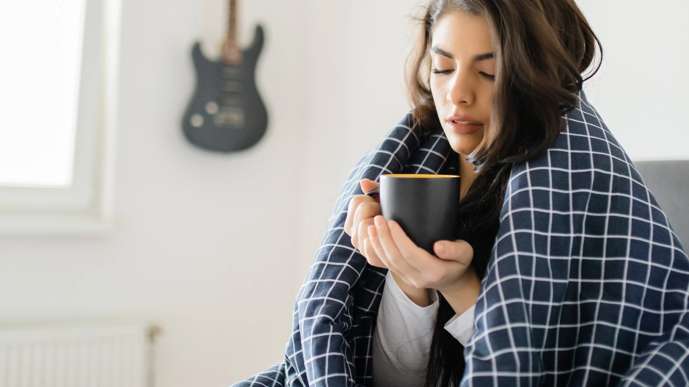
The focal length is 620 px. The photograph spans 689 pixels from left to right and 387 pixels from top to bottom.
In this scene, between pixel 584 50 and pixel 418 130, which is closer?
pixel 584 50

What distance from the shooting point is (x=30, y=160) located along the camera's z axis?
6.72ft

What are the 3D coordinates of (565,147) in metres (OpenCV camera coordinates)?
(0.27, -0.06, 0.76)

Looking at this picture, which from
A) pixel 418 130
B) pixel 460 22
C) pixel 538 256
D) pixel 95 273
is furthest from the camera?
pixel 95 273

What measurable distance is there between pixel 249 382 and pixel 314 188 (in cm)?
148

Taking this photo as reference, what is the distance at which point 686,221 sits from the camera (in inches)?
45.0

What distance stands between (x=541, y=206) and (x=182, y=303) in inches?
68.4

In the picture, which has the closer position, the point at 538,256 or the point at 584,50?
the point at 538,256

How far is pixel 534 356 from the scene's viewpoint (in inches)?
25.8

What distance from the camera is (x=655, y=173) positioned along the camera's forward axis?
47.8 inches

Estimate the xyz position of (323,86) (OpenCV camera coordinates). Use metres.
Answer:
(-0.08, -0.41, 2.35)

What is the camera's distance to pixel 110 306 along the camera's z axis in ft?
6.80

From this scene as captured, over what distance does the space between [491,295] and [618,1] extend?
102 cm

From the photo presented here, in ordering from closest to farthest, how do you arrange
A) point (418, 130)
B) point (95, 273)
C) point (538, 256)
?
1. point (538, 256)
2. point (418, 130)
3. point (95, 273)

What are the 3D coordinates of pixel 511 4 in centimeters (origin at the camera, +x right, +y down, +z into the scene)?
(21, -24, 77)

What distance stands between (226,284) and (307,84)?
840mm

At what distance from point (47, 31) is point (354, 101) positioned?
105 centimetres

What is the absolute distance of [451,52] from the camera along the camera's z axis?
0.82 m

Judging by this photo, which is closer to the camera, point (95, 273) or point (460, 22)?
point (460, 22)

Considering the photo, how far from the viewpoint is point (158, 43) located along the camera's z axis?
2.13 meters

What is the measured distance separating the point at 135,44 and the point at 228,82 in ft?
1.08

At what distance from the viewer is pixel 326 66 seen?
2335 mm

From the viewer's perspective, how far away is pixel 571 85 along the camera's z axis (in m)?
0.81
